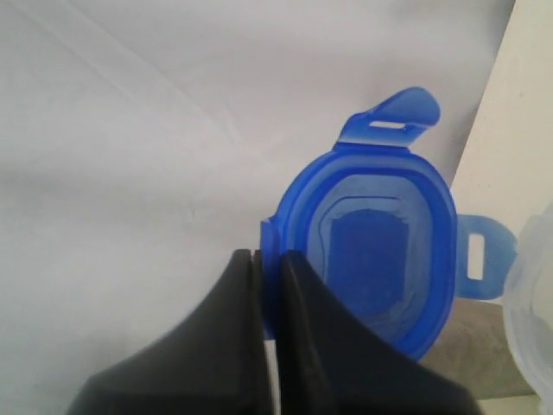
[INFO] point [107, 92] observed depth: 369 mm
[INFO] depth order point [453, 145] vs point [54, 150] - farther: Point [453, 145]
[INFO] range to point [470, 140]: 433 mm
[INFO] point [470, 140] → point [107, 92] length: 349 mm
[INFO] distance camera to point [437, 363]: 270 mm
